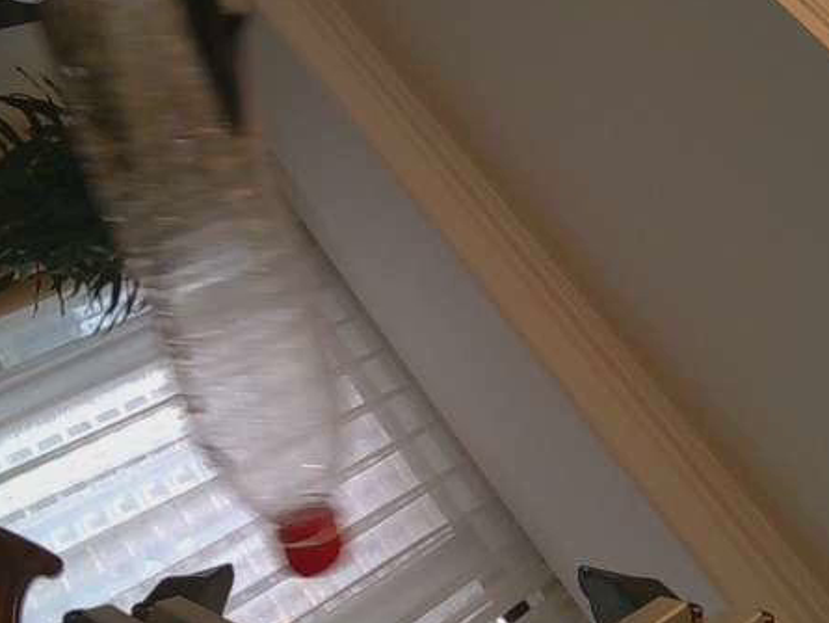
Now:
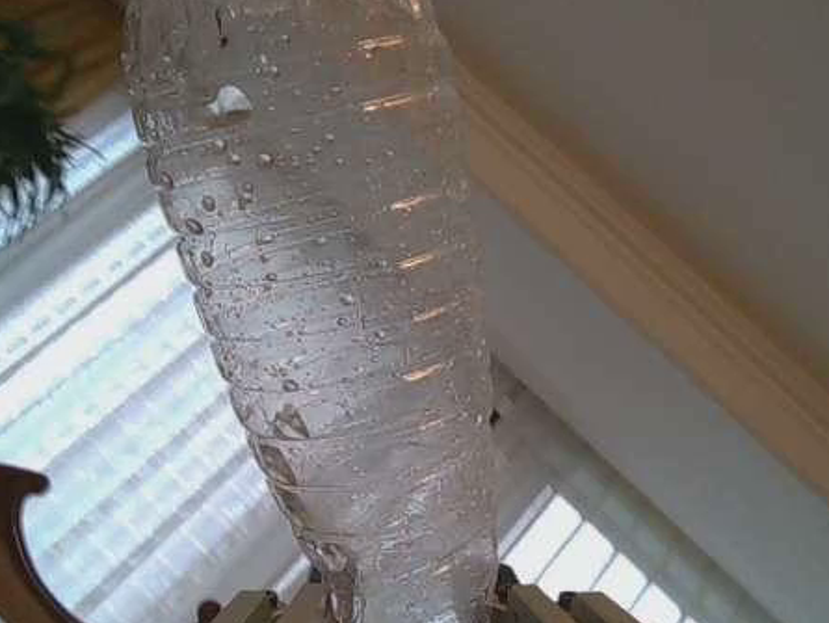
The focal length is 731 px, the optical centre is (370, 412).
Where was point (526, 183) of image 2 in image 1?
[598, 380]
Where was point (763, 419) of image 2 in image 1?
out of view
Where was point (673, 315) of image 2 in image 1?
[728, 541]
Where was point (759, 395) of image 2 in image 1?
out of view
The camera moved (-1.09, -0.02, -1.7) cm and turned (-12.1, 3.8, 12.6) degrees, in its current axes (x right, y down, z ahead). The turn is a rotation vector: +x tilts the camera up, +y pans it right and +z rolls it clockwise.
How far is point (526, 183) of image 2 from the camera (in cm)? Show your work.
Same point in image 1: (598, 380)
Lens distortion: small
Without the rotation = (598, 380) rotated by (12.1, -3.8, -12.6) degrees = (524, 179)
Parallax in y = 179 − 183 = -4 px, too small to triangulate
Estimated depth ≈ 184.3 cm
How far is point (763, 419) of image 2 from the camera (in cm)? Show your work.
Same point in image 1: out of view, so can't triangulate
Estimated depth ≈ 179.2 cm
